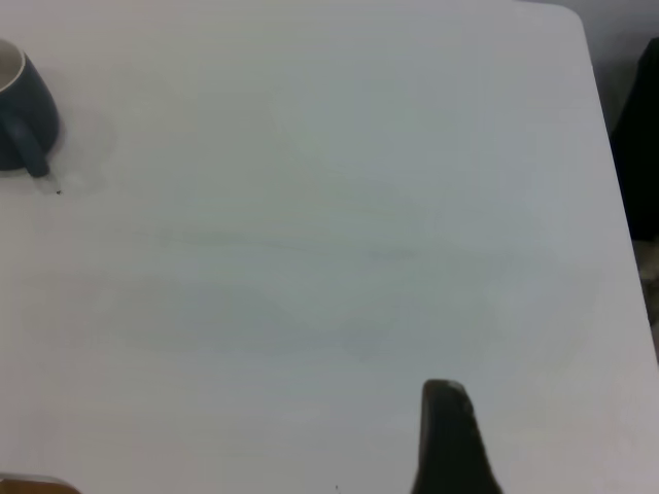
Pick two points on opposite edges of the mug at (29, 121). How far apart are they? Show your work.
Real size ≈ 9.3 cm
Edge pixels: (29, 61), (29, 173)
Apparent size = 173 - 61 = 112 px
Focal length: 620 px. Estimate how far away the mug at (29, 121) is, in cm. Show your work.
Distance from the camera = focal length × real size / apparent size = 620 × 9.3 / 112 = 51.5 cm
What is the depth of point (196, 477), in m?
0.436
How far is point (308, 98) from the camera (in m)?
0.626
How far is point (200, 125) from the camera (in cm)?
60.0
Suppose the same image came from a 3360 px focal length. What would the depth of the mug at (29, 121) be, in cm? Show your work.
Distance from the camera = focal length × real size / apparent size = 3360 × 9.3 / 112 = 279.0 cm
